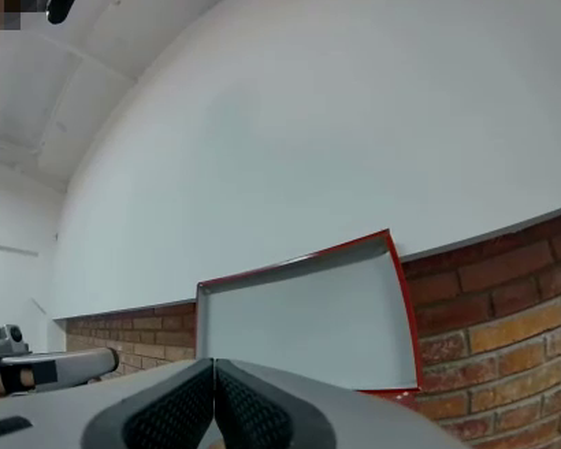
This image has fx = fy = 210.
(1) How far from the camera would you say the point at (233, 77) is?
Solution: Depth: 599mm.
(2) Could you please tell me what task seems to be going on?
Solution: Unclear; possibly handling the red-edged tray
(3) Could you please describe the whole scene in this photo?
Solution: The dark, textured gripper fingers are at the bottom of the view, in front of a shallow white tray-like object with red edges. Behind it are a large plain white surface and a brick wall. Part of what looks like robotic equipment is visible at the left.
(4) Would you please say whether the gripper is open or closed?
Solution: Closed, or nearly so
